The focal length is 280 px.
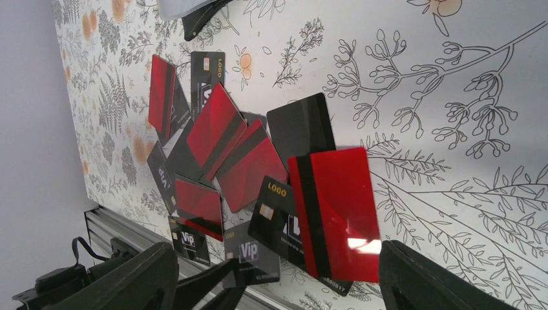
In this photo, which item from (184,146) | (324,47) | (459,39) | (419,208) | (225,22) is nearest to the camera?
(459,39)

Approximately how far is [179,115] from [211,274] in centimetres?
16.9

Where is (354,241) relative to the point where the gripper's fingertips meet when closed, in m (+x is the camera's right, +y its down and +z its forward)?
(0.048, 0.019, 0.078)

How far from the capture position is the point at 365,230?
16.9cm

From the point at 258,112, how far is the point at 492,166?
0.152 metres

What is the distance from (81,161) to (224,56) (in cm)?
56.9

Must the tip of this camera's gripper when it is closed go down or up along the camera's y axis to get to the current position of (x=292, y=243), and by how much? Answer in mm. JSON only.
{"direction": "down", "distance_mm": 32}

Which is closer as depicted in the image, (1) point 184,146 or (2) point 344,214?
(2) point 344,214

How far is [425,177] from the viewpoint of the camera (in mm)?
144

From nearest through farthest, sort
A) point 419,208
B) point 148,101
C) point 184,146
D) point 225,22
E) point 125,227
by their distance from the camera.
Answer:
point 419,208, point 225,22, point 184,146, point 148,101, point 125,227

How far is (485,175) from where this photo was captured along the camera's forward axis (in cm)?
12.7

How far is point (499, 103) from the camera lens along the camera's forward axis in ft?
0.391

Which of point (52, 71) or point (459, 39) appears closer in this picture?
point (459, 39)

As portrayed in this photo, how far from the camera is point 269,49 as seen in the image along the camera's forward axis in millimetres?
202

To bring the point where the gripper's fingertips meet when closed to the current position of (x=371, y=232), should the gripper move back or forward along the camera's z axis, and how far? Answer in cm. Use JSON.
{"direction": "forward", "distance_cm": 7.2}

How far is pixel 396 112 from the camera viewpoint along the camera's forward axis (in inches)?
5.86

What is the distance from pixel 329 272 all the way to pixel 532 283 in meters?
0.104

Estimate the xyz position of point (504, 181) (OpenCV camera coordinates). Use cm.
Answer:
(10.2, 1.1, 12.2)

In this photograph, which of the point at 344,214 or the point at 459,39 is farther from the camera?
the point at 344,214

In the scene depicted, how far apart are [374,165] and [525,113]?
0.070 meters

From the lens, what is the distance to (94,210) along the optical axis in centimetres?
68.5

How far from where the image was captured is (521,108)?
0.115 meters

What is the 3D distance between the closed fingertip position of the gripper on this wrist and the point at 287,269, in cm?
14.4

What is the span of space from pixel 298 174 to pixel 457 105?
101 millimetres

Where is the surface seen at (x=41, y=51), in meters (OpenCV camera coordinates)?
(-0.514, -0.233, 0.603)

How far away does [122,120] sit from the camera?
42.0cm

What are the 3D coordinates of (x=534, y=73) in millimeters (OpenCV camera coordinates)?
(104, -34, 110)
